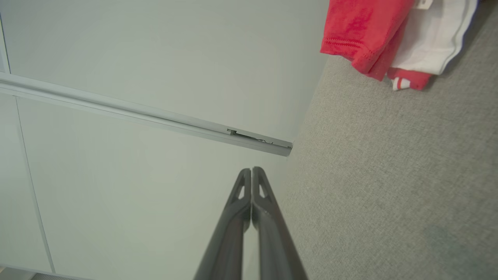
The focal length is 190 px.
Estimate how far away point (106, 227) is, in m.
0.862
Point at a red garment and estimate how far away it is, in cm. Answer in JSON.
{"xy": [365, 22], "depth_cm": 18.5}
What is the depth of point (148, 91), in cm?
64.0
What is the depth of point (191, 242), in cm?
91.3
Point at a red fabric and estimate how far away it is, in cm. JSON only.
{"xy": [417, 77], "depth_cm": 14.7}
